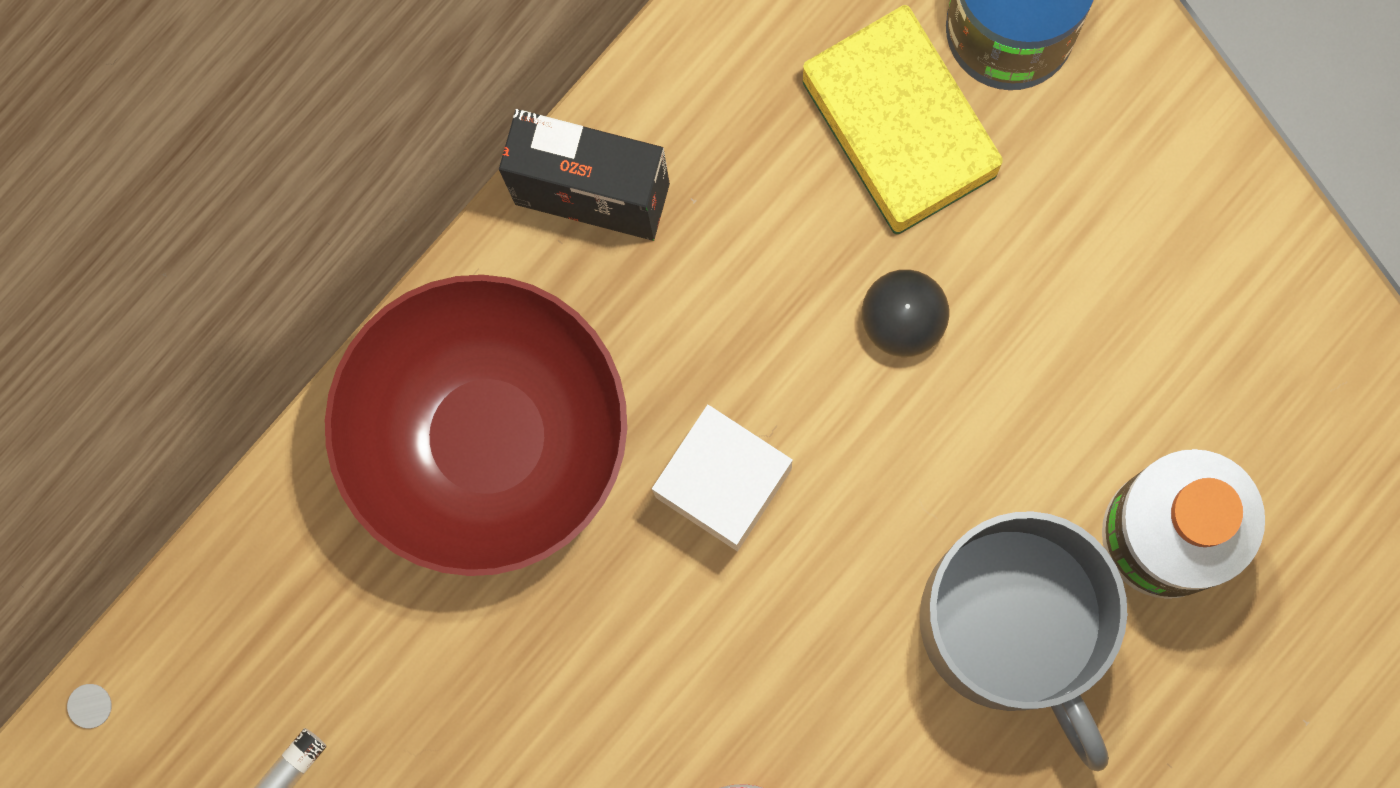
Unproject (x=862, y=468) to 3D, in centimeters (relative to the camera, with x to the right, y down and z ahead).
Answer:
(8.0, 3.7, 134.2)

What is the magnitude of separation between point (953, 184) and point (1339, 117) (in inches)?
7.75

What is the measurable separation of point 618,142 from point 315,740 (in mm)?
323

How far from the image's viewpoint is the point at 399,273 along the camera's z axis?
2223 mm

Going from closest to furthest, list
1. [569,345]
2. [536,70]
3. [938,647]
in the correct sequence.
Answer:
1. [938,647]
2. [569,345]
3. [536,70]

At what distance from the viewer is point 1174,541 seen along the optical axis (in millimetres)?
1226

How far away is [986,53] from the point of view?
51.57 inches

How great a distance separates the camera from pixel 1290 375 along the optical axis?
1.34m

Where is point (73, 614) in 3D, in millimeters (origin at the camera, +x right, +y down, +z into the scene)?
(-503, 177, 2194)

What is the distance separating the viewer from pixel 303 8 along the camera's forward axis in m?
2.25

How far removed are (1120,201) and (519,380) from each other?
311mm

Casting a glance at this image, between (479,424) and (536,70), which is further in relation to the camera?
(536,70)

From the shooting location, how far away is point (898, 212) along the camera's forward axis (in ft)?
4.34

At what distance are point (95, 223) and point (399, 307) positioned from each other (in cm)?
99.7

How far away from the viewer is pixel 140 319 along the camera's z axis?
2.22 meters

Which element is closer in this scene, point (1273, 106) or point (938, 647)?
point (938, 647)

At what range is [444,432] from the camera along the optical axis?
1345mm
